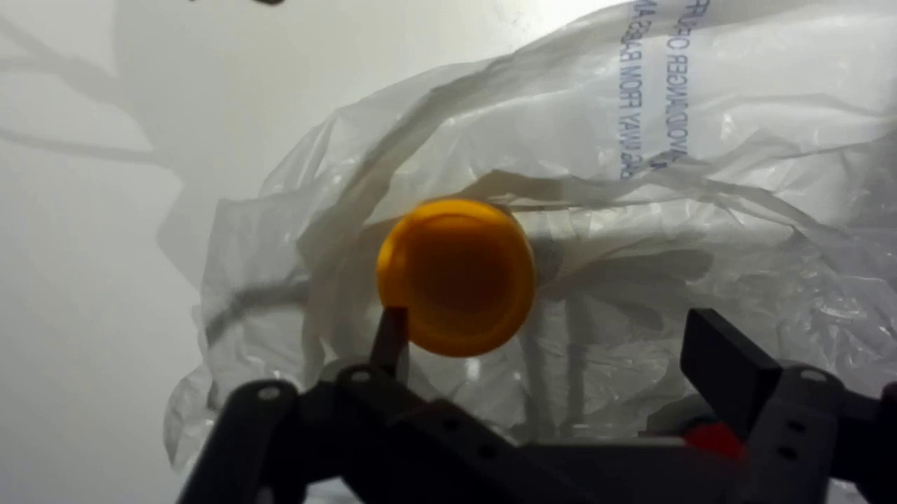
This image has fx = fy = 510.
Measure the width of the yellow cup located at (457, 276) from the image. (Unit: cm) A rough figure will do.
5 cm
